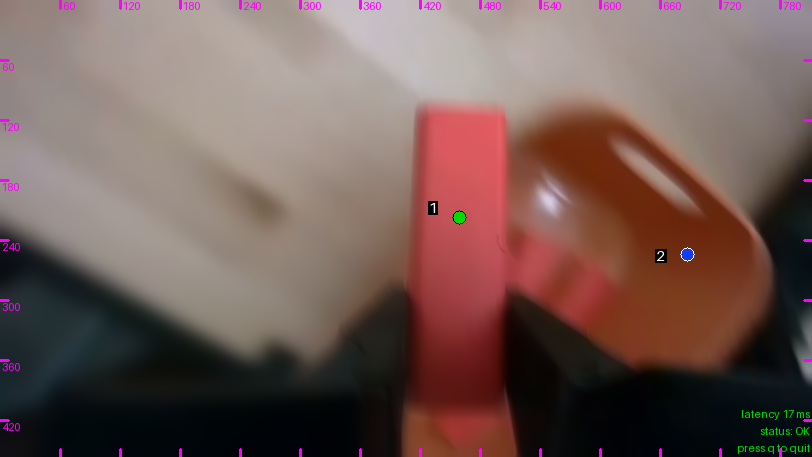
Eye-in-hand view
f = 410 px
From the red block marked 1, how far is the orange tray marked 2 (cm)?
about 18 centimeters

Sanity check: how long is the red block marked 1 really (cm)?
about 8 centimeters

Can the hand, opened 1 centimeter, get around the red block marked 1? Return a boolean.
false

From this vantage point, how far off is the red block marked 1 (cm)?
about 10 centimeters

